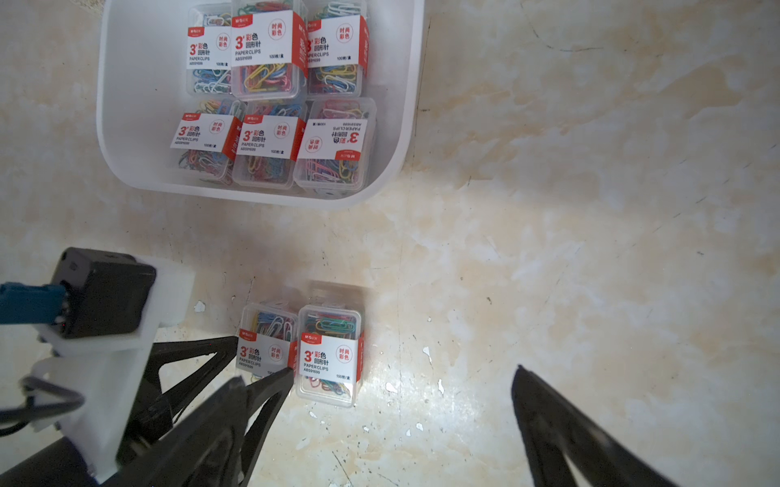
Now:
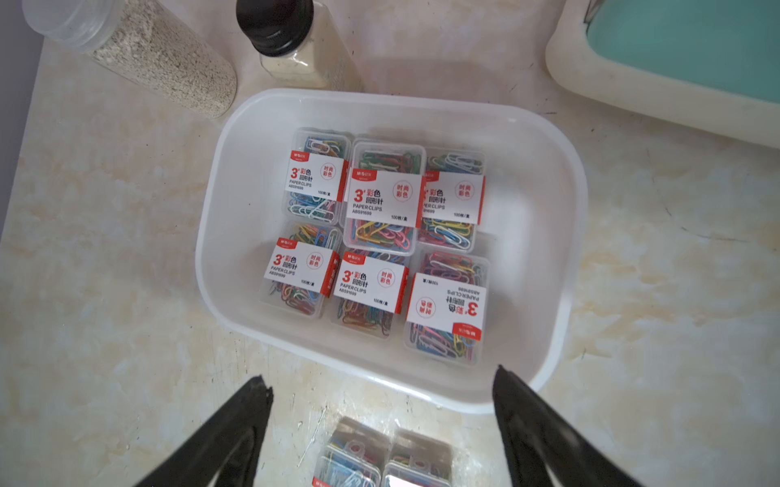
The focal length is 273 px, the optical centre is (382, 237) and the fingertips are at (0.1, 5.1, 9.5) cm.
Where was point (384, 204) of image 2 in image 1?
[262, 46]
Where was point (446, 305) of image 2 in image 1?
[331, 139]
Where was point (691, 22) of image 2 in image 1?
out of view
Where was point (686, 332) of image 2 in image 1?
[553, 142]
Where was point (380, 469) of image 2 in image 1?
[298, 312]
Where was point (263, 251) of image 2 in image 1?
[170, 129]
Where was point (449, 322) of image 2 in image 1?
[333, 151]
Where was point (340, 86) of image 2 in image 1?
out of view
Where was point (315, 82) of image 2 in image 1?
out of view
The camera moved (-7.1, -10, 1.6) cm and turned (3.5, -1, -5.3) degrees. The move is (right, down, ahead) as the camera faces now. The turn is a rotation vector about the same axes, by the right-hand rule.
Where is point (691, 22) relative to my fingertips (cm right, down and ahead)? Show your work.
Match in image 1: out of view, so can't triangulate
Estimated depth: about 13.6 cm
Right of the camera: about 15.5 cm
Down from the camera: about -10.0 cm
From the fingertips = (right, down, depth) - fingertips = (15.5, -10.0, 13.6) - (0.1, 5.1, 9.5) = (15.4, -15.1, 4.1) cm
Would closing now pinch that exact spot? no
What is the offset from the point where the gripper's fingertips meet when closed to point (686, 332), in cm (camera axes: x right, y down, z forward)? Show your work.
Match in image 1: (553, 142)
Lens distortion: small, but non-square pixels can throw off triangulation
Estimated depth: about 18.3 cm
Right of the camera: about 20.4 cm
Down from the camera: about 6.0 cm
From the fingertips = (right, down, depth) - fingertips = (20.4, 6.0, 18.3) - (0.1, 5.1, 9.5) = (20.3, 0.9, 8.8) cm
Would closing now pinch that exact spot? no
